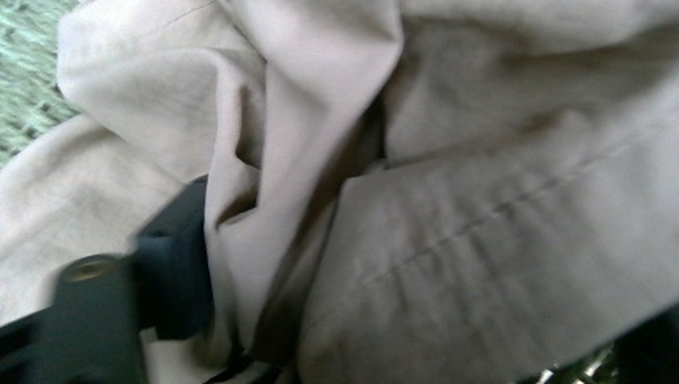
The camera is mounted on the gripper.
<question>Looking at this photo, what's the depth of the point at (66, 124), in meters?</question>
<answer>0.117</answer>
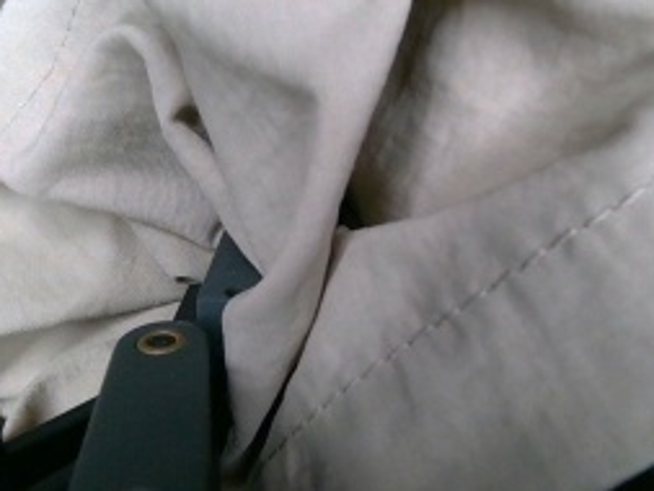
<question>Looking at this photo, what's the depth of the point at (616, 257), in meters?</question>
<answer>0.061</answer>
